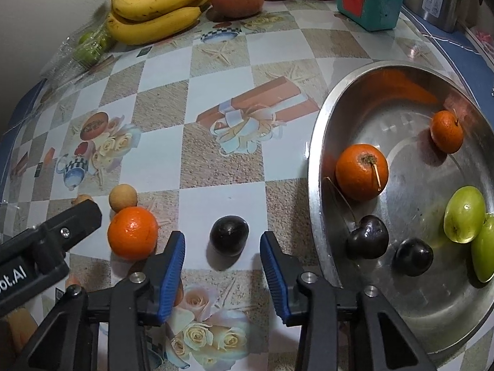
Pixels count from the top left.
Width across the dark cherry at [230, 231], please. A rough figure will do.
About 2 cm
